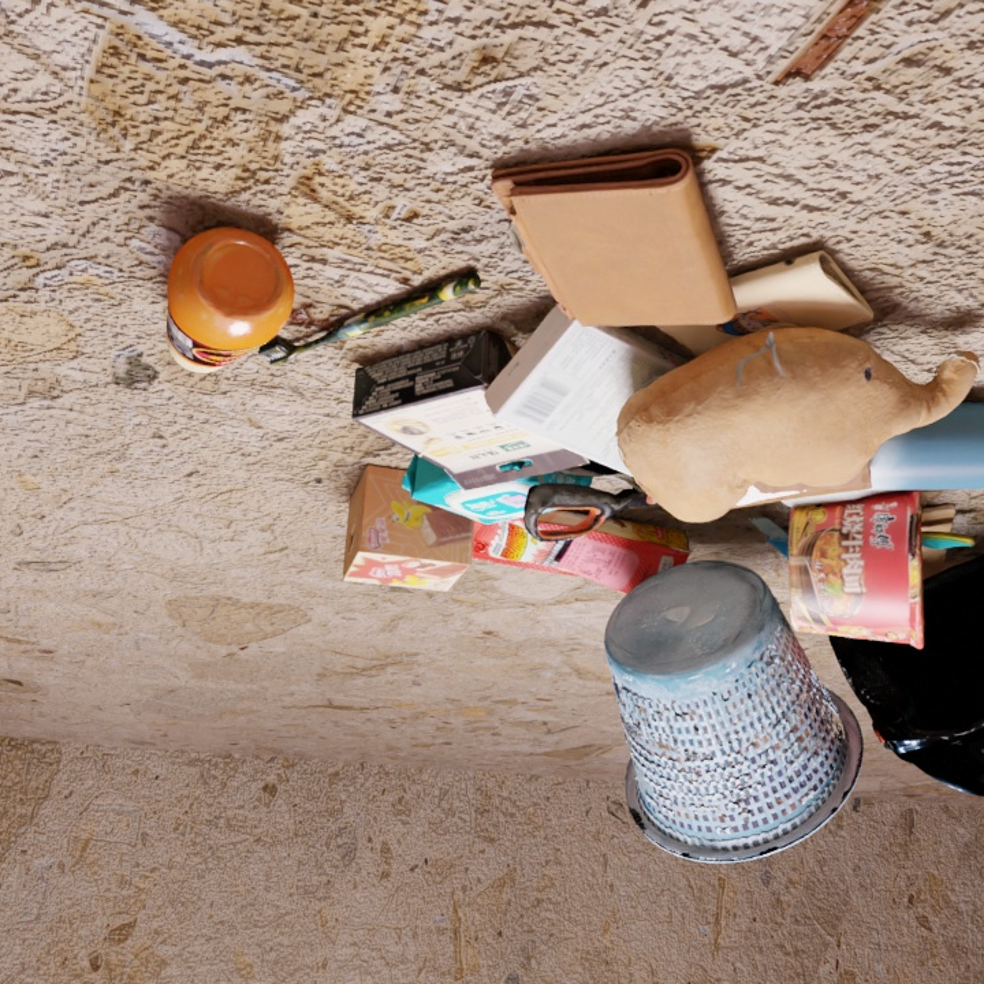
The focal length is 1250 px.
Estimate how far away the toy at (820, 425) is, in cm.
77.0
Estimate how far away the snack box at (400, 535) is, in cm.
107.0
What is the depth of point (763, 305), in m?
0.74
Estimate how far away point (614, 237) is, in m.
0.66
